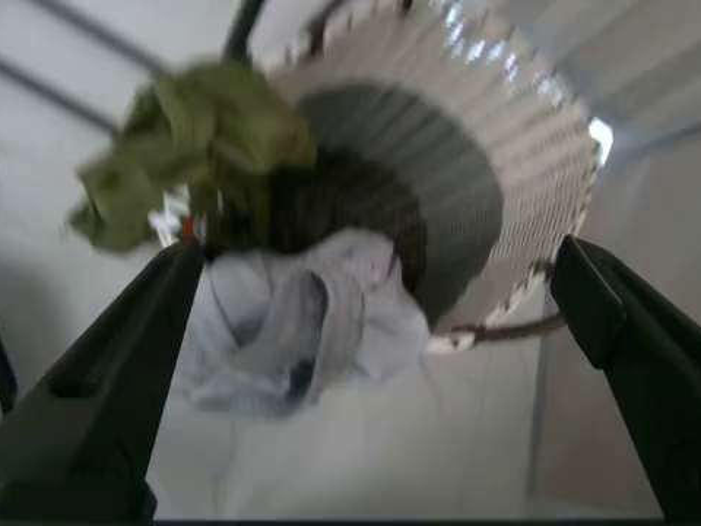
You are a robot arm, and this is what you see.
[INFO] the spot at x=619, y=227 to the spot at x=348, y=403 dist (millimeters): 732
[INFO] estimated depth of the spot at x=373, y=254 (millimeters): 379
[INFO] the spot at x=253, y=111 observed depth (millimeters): 333
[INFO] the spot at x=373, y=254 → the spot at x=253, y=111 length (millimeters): 140
